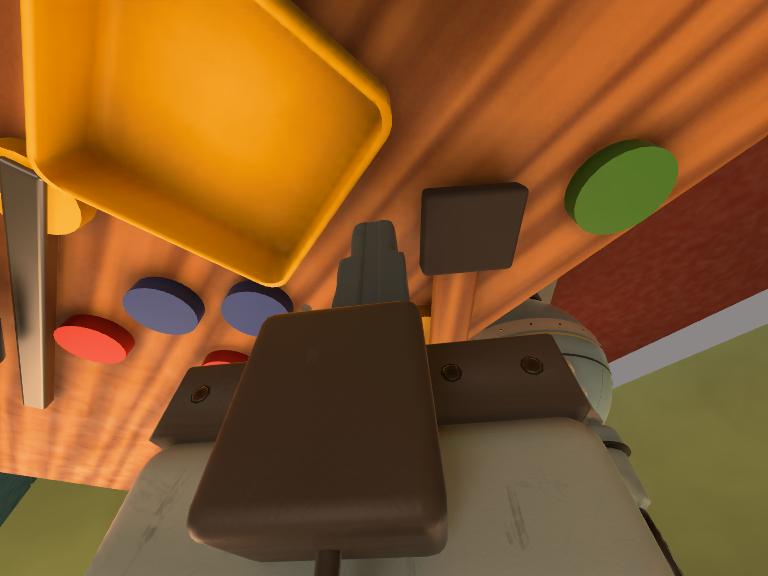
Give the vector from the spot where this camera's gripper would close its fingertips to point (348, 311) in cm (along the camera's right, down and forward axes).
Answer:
(-0.3, 2.7, -10.0)

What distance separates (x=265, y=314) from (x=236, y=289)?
2.8 cm

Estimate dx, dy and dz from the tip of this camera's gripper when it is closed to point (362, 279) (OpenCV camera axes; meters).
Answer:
(-0.005, 0.020, -0.043)

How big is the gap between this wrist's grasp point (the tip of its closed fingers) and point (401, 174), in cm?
4.8

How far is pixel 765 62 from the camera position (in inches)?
5.49

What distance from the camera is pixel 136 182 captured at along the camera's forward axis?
0.534 ft

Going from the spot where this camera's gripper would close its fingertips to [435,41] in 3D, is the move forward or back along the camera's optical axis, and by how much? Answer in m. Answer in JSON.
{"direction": "back", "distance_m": 0.023}

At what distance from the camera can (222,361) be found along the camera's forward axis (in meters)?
0.273

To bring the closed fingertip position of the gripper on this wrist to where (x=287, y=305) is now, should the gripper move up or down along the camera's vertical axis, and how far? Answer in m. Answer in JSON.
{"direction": "down", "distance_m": 0.036}

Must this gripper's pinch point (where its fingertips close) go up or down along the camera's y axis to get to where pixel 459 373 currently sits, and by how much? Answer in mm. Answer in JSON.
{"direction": "down", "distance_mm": 42}

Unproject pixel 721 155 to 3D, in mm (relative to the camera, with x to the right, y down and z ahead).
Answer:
(190, -74, 167)

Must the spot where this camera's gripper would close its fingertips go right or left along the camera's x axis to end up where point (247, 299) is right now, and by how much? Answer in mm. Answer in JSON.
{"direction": "left", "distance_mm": 98}

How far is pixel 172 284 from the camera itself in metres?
0.222

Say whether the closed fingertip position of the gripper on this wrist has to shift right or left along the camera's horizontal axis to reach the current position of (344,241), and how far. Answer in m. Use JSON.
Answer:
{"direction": "left", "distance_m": 0.023}

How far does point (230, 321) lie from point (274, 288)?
0.048 m

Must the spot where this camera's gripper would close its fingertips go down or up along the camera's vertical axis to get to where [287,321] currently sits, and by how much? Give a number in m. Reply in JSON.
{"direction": "down", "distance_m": 0.029}

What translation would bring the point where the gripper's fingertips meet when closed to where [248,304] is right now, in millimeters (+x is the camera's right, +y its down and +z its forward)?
(-98, 35, 68)

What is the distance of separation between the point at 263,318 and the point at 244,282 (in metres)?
0.032

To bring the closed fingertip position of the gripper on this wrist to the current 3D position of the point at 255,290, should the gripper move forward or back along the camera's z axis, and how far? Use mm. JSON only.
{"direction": "forward", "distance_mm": 61}

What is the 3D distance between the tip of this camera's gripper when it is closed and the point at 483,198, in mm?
61
